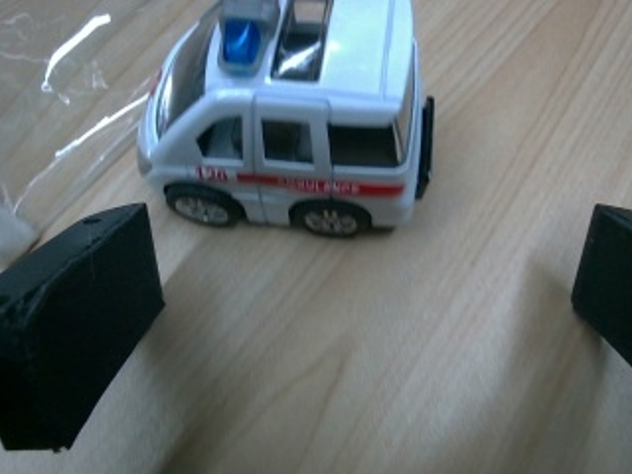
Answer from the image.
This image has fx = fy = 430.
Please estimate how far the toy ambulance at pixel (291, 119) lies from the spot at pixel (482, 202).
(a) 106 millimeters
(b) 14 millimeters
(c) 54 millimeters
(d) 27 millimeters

c

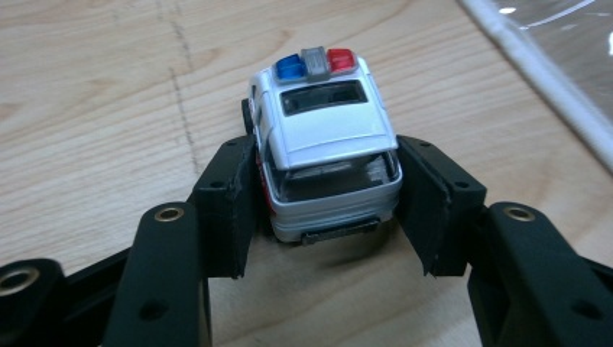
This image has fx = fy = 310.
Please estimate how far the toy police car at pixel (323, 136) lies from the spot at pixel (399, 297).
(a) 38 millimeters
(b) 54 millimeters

b

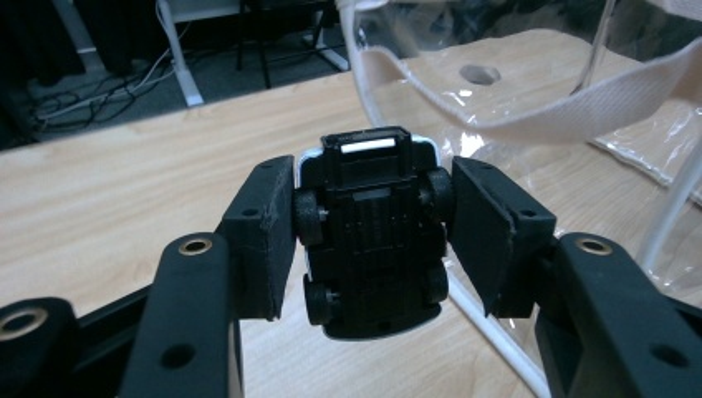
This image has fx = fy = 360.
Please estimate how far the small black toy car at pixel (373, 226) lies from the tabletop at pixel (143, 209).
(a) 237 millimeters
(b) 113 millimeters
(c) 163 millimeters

a

